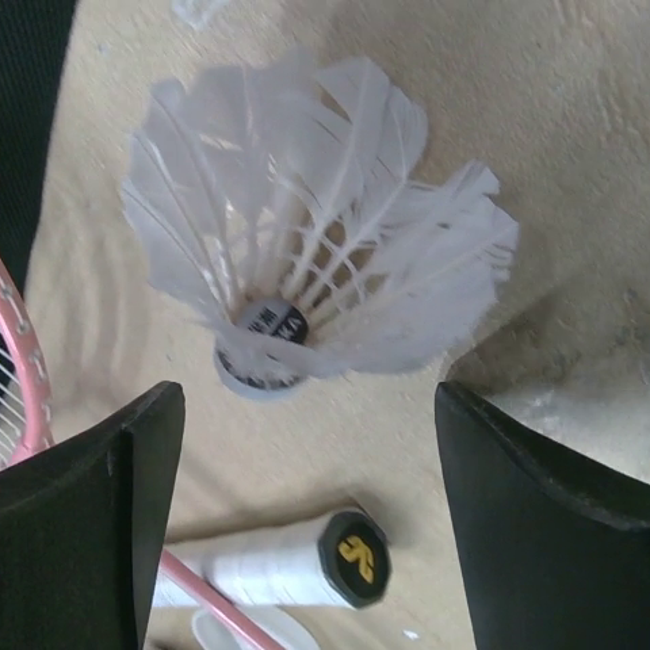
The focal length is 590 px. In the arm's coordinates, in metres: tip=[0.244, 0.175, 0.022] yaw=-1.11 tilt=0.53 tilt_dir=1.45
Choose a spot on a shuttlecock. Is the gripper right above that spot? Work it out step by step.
Shuttlecock: at (339, 263)
Where the gripper would land: (335, 359)
Gap right in the image ≈ 0.002 m
Gap up in the image ≈ 0.033 m
Image right, in the arm's axes = (cos(yaw), sin(yaw)) = (cos(-1.11), sin(-1.11)) = (0.445, -0.896)
Image up, in the arm's axes = (-sin(yaw), cos(yaw)) = (0.896, 0.445)
Move = gap right × image right + gap up × image up = 0.002 × (0.445, -0.896) + 0.033 × (0.896, 0.445) = (0.030, 0.013) m
Goal = tip + move = (0.244, 0.175) + (0.030, 0.013) = (0.274, 0.188) m
Length of the move = √(0.030² + 0.013²) = 0.033 m
Lined up (within 0.02 m)? 0.033 ≥ 0.02, so no
